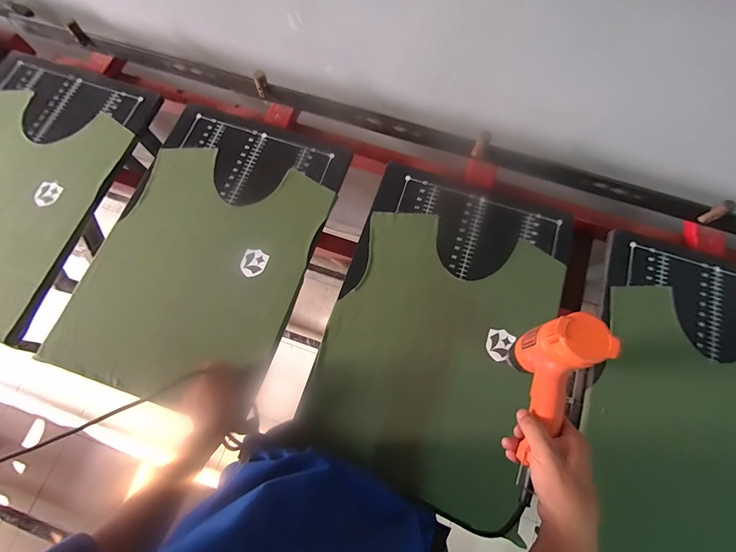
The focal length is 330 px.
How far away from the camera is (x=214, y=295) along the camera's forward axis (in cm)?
63.7

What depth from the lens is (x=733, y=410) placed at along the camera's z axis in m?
0.561

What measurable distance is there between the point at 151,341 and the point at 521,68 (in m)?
0.856

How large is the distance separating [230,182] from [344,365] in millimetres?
445

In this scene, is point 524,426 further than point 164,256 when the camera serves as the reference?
No

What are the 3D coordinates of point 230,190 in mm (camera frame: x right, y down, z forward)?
(-286, -179, 697)

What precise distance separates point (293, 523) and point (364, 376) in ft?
0.902

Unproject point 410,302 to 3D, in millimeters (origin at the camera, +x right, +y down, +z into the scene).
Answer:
(81, 51, 633)

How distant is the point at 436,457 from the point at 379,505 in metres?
0.201

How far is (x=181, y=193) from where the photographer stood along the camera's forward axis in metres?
0.680

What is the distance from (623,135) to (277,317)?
773mm

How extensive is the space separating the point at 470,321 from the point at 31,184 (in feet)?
3.004

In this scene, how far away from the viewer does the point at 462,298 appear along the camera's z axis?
2.084 feet

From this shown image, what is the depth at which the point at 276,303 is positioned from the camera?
2.059ft

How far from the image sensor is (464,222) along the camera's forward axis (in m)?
0.667

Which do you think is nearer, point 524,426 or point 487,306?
point 524,426

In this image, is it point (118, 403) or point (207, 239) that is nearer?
point (207, 239)

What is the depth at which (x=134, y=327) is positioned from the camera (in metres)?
0.627

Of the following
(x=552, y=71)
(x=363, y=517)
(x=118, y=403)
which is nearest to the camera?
(x=363, y=517)

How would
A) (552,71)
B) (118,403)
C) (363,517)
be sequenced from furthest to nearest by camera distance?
(118,403) > (552,71) > (363,517)

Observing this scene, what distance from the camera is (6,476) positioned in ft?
3.971

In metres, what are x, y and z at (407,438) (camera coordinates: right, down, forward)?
(0.067, 0.277, 0.567)

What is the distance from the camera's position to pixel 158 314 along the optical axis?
2.092 feet
